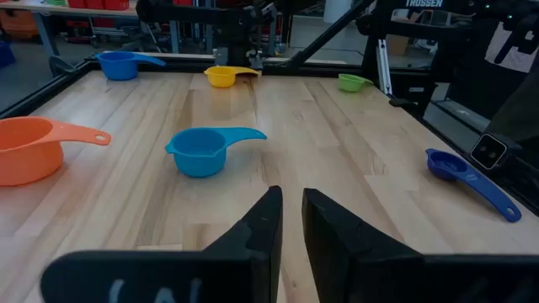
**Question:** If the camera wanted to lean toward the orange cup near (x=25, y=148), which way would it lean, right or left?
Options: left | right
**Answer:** left

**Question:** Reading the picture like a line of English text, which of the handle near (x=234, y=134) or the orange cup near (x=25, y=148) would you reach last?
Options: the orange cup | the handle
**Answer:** the handle

